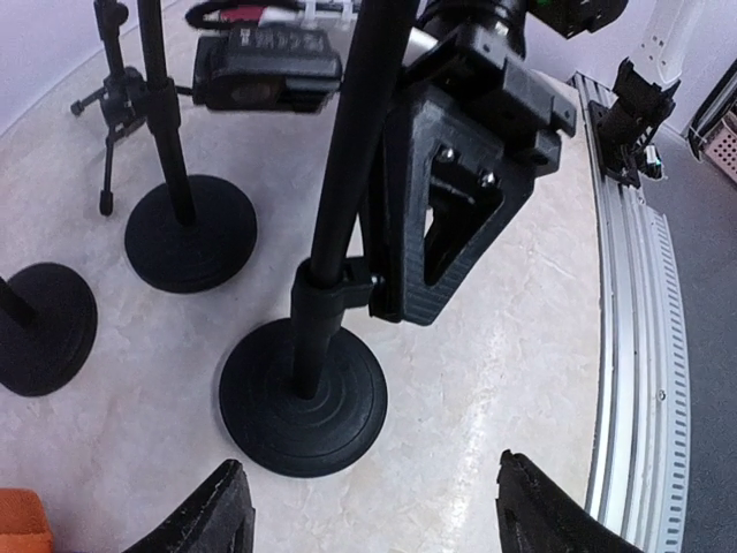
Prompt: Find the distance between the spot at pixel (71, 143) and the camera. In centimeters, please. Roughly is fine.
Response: approx. 34 centimeters

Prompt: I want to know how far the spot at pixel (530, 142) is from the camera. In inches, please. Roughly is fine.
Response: approx. 6 inches

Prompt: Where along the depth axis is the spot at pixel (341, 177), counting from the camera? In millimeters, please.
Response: approx. 108 millimeters

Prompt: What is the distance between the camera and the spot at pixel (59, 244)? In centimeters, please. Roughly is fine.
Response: approx. 28 centimeters

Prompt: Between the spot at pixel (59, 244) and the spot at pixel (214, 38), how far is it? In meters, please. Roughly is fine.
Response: approx. 0.28 meters

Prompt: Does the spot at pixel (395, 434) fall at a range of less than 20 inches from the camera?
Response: yes

